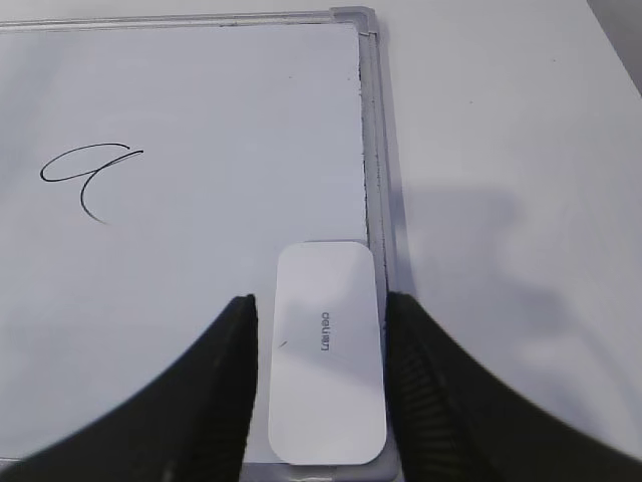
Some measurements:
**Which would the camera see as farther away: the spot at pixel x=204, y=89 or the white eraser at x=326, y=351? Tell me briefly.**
The spot at pixel x=204, y=89, it's more distant.

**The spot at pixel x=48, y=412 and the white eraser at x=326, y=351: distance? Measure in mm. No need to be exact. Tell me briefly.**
About 166 mm, straight-line.

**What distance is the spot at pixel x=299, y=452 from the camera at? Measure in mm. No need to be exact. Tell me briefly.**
The depth is 244 mm.

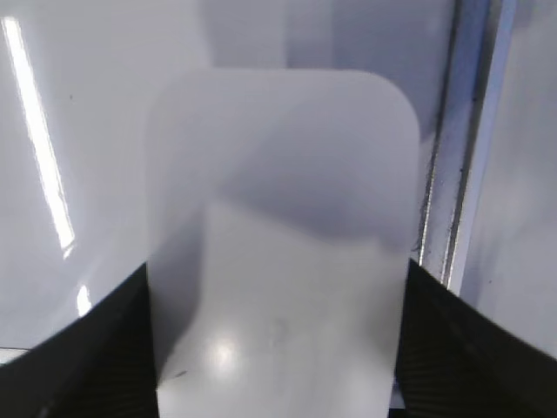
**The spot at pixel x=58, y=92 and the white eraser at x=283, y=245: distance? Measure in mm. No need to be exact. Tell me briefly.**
About 128 mm, straight-line.

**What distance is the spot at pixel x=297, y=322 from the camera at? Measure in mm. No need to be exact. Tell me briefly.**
The depth is 99 mm.

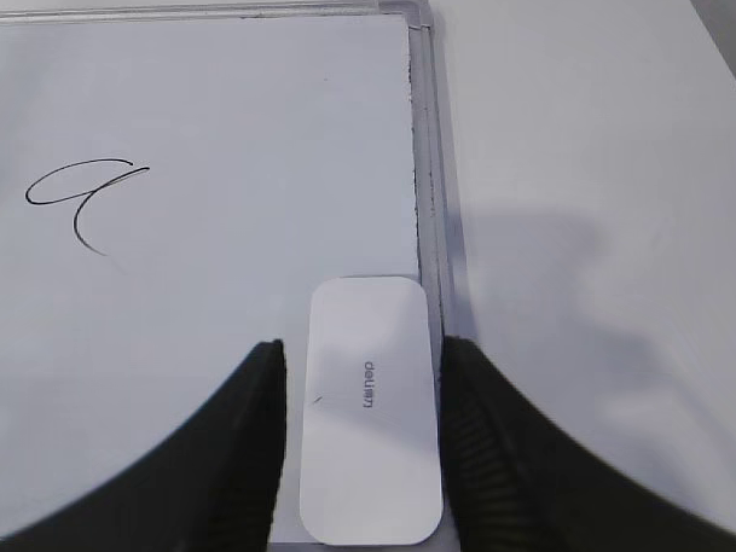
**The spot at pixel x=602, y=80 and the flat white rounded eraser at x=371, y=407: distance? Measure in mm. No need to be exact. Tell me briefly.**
About 323 mm, straight-line.

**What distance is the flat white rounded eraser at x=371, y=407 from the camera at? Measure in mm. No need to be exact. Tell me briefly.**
The depth is 277 mm.

